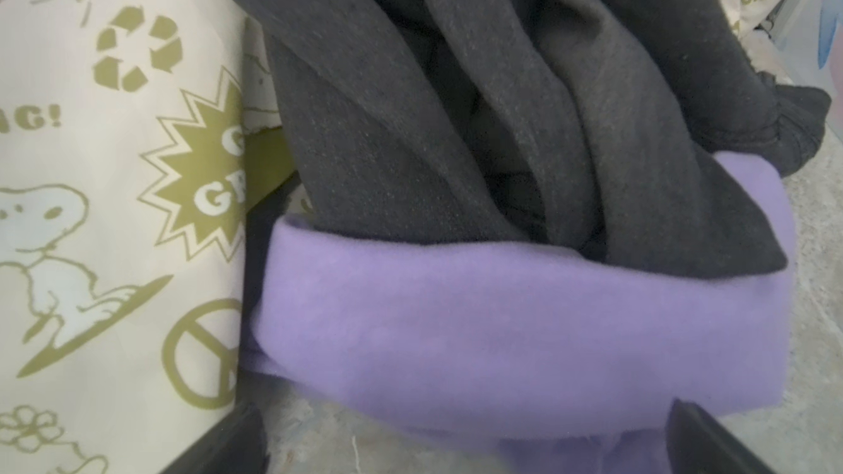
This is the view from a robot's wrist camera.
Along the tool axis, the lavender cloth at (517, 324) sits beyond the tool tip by 33 millimetres.
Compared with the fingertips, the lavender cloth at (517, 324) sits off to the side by 16 millimetres right.
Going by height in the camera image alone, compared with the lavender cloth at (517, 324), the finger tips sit lower.
